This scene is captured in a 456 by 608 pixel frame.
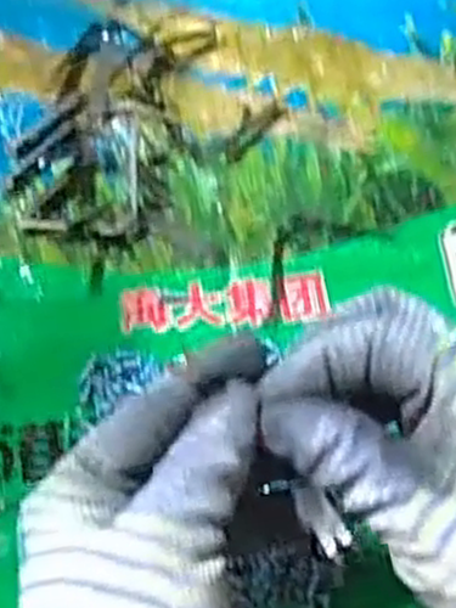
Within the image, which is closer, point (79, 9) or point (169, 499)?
point (169, 499)

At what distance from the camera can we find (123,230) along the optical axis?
1.437ft

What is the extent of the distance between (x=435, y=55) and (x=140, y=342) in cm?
22.1

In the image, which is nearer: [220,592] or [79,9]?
[220,592]

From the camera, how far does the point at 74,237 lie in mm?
434

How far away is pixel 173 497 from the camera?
261 millimetres

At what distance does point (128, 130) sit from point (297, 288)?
0.383 feet

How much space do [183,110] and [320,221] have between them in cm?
9.2

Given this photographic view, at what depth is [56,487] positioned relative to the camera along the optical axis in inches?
10.84

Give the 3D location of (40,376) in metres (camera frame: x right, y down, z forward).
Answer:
(-0.081, 0.031, 0.404)

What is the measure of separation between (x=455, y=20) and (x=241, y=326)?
21.2 cm

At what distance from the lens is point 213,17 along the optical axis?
19.38 inches

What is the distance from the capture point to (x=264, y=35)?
1.608 feet

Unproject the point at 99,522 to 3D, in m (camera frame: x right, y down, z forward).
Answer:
(-0.036, 0.060, 0.262)

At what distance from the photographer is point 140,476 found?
0.27m

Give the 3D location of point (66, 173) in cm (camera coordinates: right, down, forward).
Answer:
(-7.9, -6.4, 44.7)

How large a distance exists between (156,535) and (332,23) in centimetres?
32.9

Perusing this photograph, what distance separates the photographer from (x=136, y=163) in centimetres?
45.2

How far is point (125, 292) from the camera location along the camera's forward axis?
16.67 inches

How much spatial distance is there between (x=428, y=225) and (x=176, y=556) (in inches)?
9.65
